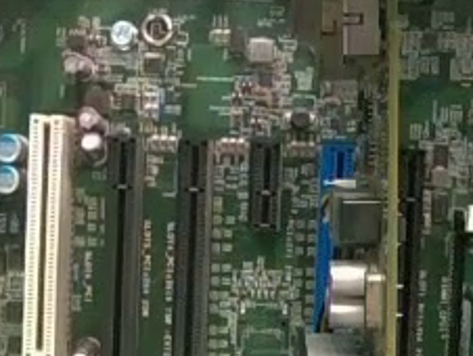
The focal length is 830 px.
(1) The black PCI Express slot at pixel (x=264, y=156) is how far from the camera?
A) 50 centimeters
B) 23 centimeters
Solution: B)
